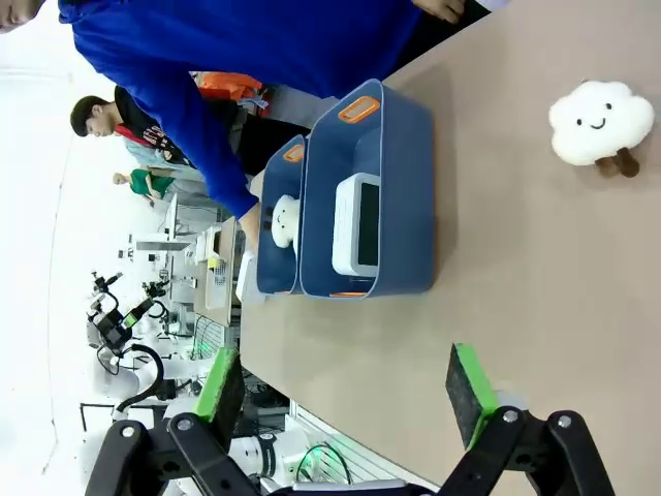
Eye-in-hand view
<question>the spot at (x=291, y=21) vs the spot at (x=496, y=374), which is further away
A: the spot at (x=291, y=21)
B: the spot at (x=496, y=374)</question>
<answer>A</answer>
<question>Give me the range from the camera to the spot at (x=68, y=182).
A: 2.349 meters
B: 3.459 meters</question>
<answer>B</answer>
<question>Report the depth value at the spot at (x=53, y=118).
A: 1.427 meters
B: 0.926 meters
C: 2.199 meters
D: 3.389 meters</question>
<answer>D</answer>
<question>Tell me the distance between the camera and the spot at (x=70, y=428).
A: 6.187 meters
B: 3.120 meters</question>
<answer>B</answer>
